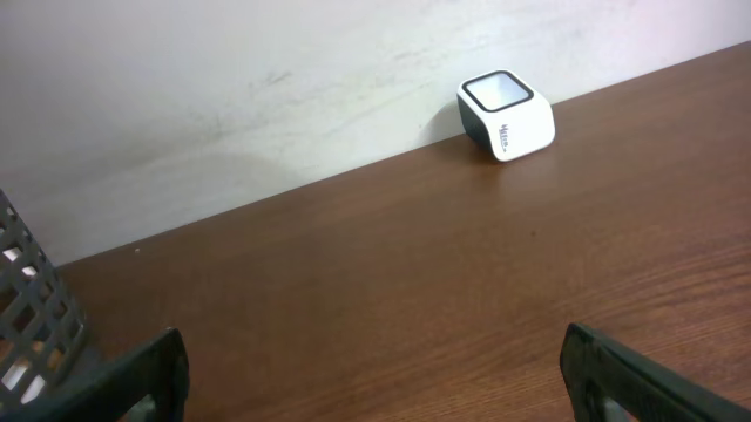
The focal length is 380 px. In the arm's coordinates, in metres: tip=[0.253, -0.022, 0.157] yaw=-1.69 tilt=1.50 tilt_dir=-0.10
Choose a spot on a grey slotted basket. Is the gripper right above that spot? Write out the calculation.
Grey slotted basket: at (42, 318)
Spot straight below the gripper: below the image
Offset right in the image ≈ -0.334 m
Offset up in the image ≈ 0.175 m
Image right, in the arm's axes = (cos(yaw), sin(yaw)) = (cos(-1.69), sin(-1.69)) = (-0.119, -0.993)
Image up, in the arm's axes = (-sin(yaw), cos(yaw)) = (0.993, -0.119)
Move = offset right × image right + offset up × image up = -0.334 × (-0.119, -0.993) + 0.175 × (0.993, -0.119) = (0.214, 0.311) m
Target = tip + move = (0.253, -0.022) + (0.214, 0.311) = (0.467, 0.289) m
Length of the move = √(0.214² + 0.311²) = 0.378 m
Lined up (within 0.02 m)? 0.378 ≥ 0.02, so no
